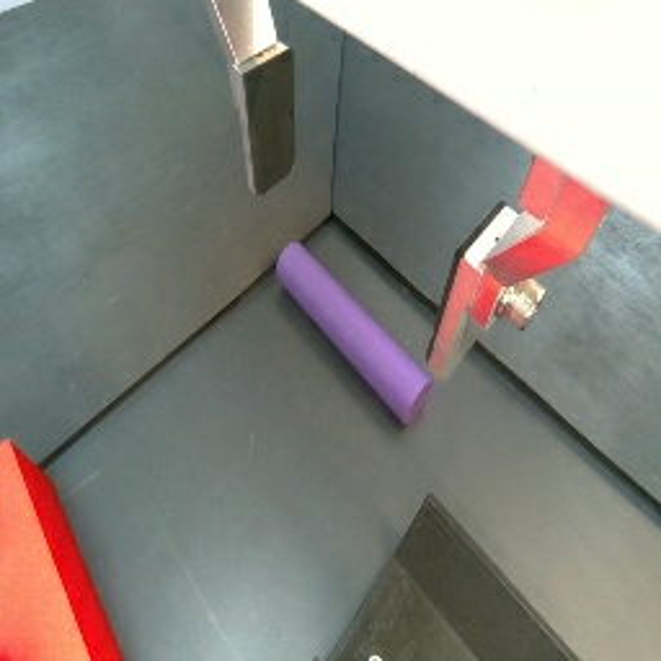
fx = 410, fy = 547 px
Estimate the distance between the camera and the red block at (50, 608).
20.7 centimetres
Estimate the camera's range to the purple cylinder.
30.7 centimetres
